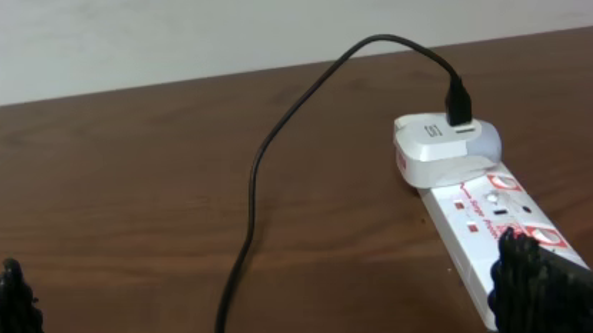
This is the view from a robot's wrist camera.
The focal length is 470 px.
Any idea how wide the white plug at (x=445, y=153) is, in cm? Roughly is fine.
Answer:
Approximately 5 centimeters
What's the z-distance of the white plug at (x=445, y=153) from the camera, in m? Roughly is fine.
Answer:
Approximately 0.32 meters
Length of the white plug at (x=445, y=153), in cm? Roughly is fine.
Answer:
Approximately 7 centimeters
